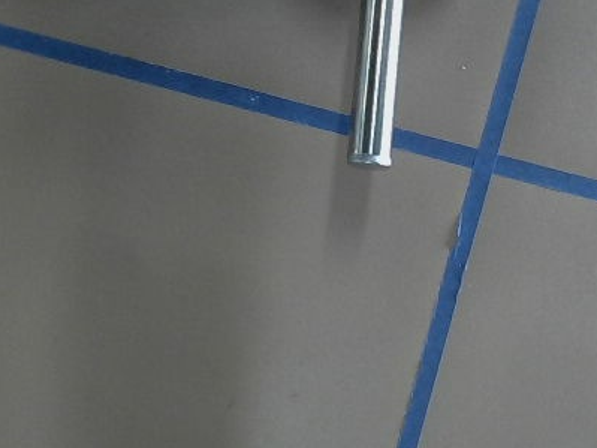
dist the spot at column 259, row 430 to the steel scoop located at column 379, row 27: 20.4 centimeters.
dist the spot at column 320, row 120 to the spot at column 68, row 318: 15.9 centimeters.
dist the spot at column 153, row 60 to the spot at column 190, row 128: 3.7 centimeters.
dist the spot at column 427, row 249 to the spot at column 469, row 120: 6.7 centimeters.
